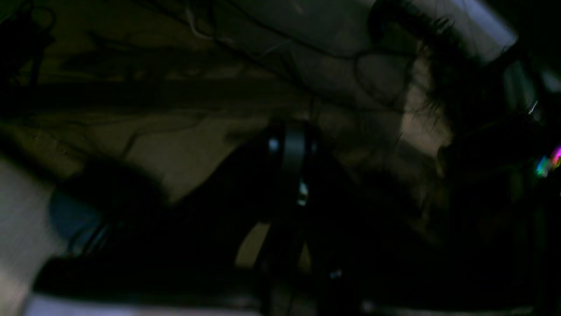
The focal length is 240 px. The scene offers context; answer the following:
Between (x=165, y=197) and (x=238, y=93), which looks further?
(x=238, y=93)

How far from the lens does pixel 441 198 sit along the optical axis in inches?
42.77

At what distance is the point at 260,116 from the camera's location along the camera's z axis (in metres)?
0.904

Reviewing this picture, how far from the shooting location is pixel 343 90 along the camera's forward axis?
1.142m

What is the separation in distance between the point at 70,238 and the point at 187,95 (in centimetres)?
52.3

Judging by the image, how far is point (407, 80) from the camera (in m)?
1.397

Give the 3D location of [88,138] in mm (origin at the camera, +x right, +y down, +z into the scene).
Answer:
(-557, -61, 669)

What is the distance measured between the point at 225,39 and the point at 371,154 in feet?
2.591

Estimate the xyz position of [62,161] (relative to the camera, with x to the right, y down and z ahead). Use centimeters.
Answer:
(-59.4, 0.2, 62.7)

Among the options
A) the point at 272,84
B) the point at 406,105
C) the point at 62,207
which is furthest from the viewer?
the point at 406,105

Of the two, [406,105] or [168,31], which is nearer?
[168,31]

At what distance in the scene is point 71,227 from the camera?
0.572m

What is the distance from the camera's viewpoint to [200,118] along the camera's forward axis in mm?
814

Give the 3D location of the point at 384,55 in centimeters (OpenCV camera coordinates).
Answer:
(58.6, -61.6, 140.0)

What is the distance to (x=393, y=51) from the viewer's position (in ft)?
4.786

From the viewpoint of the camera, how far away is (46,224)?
1.907ft

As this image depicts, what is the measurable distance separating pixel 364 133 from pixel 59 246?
1.097m

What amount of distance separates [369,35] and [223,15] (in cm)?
86.0

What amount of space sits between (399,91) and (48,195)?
1.503 metres

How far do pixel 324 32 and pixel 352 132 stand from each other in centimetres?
59.9

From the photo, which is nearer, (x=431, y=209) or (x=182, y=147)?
(x=182, y=147)

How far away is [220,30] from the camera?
0.994 m

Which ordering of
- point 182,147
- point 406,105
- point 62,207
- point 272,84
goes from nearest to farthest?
point 62,207 → point 182,147 → point 272,84 → point 406,105
